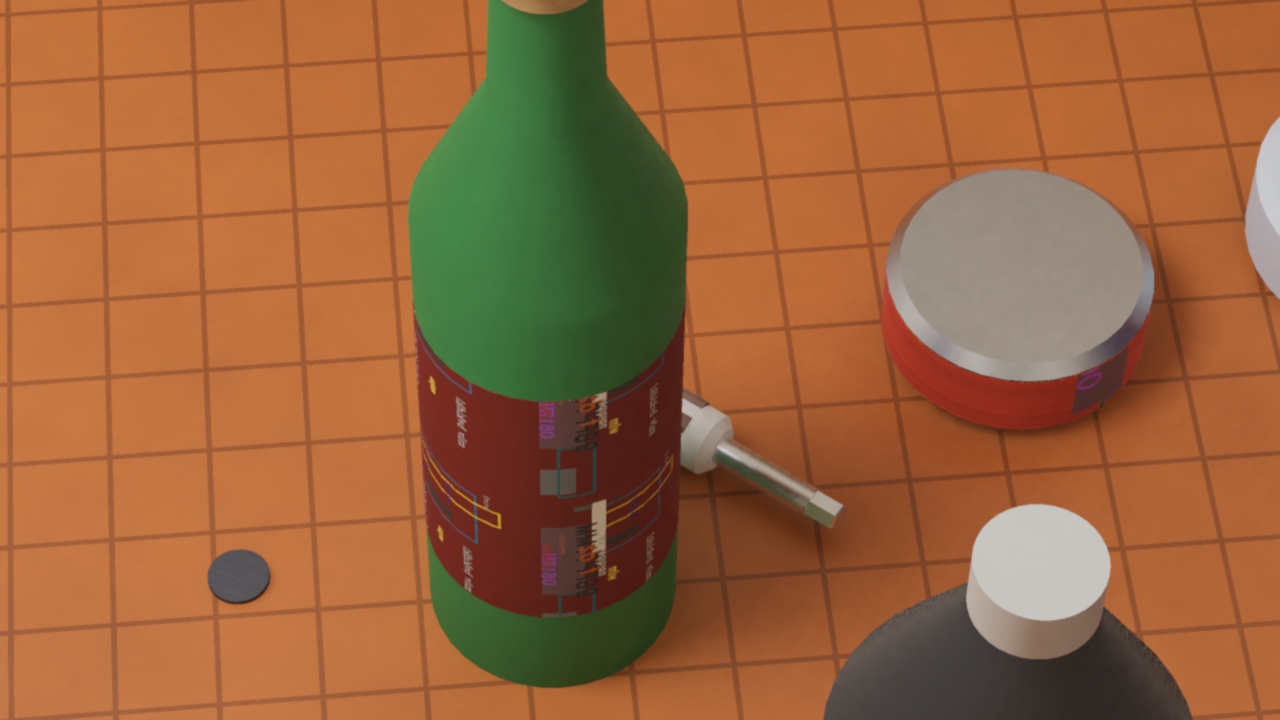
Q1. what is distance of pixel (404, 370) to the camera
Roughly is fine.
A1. About 1.3 m

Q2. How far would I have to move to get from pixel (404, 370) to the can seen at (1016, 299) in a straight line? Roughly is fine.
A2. About 0.2 m

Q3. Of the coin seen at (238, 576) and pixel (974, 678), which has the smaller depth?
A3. Pixel (974, 678)

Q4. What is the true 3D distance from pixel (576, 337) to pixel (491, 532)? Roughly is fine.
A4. About 0.1 m

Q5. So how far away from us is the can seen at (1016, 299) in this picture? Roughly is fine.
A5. About 1.2 m

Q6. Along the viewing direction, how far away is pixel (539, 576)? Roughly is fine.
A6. About 1.2 m

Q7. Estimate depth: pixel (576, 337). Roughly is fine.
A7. About 1.1 m

